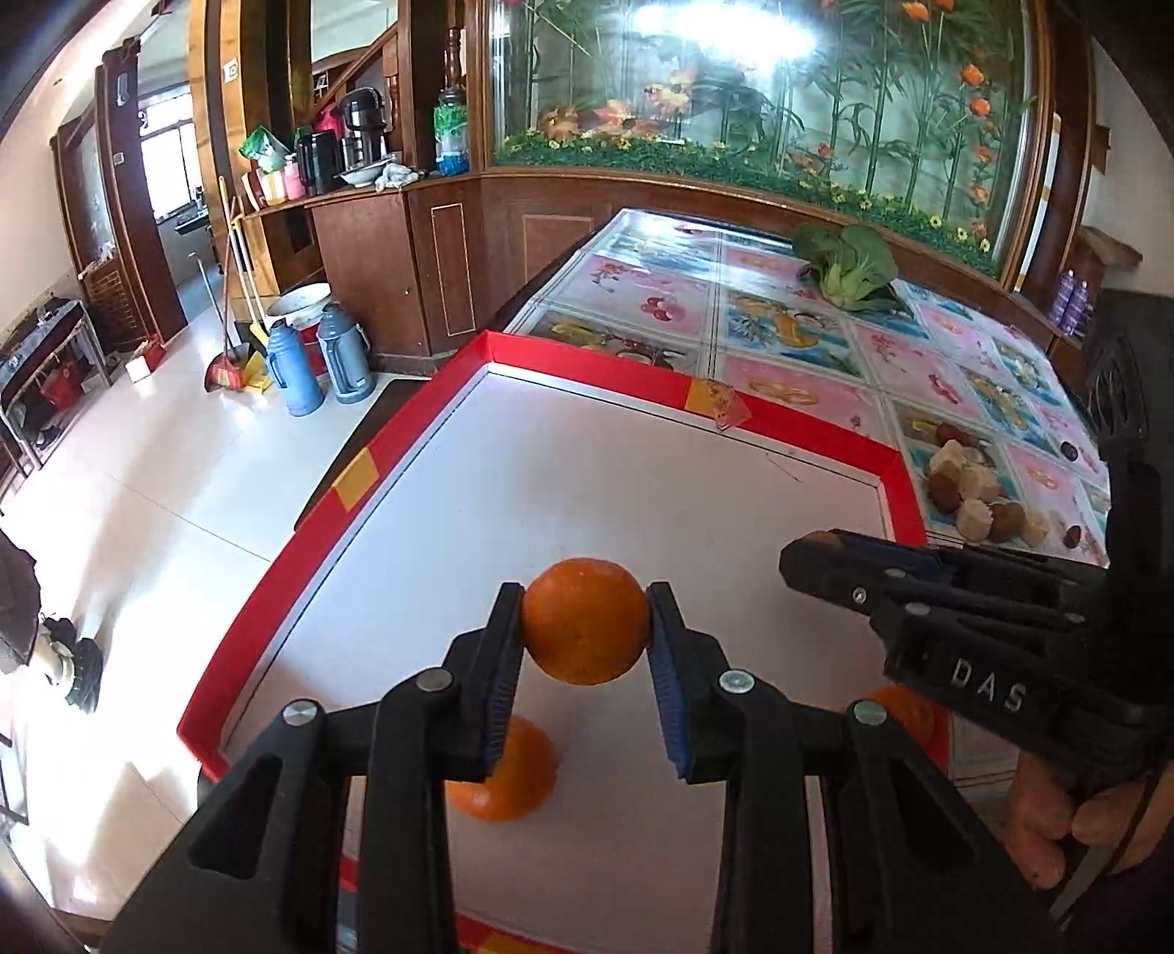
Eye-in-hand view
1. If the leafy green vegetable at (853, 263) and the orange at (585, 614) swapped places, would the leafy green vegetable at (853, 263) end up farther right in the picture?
No.
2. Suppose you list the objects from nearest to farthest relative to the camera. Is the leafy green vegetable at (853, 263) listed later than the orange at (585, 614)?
Yes.
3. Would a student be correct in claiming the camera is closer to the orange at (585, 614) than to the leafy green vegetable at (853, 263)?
Yes.
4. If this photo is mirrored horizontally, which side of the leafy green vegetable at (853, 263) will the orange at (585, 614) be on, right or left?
Right.
